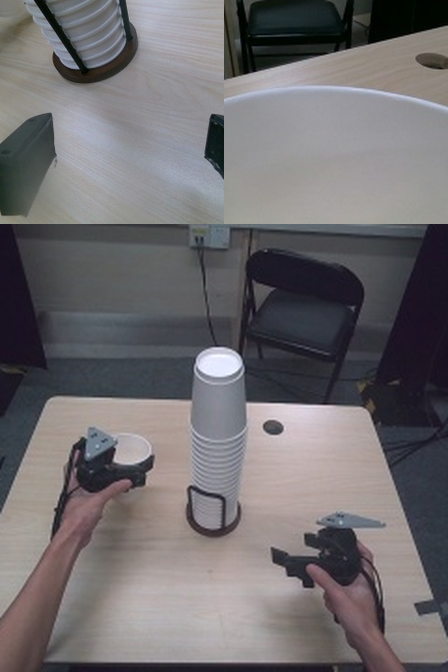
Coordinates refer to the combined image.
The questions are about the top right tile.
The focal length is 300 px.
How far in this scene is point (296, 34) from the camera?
110.4 cm

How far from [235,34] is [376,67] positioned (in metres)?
1.182

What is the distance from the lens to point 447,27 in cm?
52.7

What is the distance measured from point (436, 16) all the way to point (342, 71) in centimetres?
112.8

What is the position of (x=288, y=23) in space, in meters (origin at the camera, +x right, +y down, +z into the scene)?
(-0.186, -0.341, 1.141)

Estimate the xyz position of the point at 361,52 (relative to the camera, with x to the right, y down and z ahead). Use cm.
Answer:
(3.5, -8.5, 43.1)

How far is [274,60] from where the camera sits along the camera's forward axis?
1.639 metres

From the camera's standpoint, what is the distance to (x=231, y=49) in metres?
1.413

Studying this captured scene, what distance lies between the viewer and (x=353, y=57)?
0.417 meters

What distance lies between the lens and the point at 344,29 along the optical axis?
3.798ft

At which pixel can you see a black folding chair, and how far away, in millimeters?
[291, 16], 1192 millimeters

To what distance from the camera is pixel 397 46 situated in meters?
0.455

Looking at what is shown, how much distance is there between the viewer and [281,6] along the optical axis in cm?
129.2
